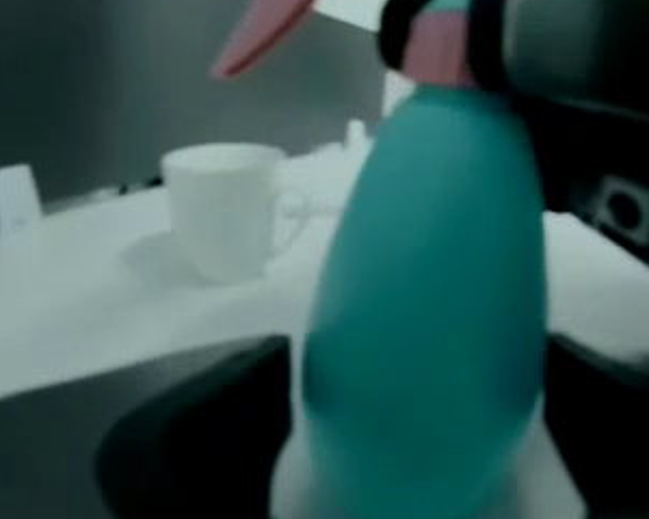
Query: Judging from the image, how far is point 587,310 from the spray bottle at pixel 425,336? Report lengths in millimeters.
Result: Best guess: 183 mm.
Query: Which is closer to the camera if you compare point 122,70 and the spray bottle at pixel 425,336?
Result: The nearer one is the spray bottle at pixel 425,336.
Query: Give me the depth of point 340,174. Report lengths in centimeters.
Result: About 46.1 cm from the camera.
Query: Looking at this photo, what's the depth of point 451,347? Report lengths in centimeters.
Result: About 6.7 cm from the camera.
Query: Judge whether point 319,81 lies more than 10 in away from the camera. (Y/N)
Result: Y
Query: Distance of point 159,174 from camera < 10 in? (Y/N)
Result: N
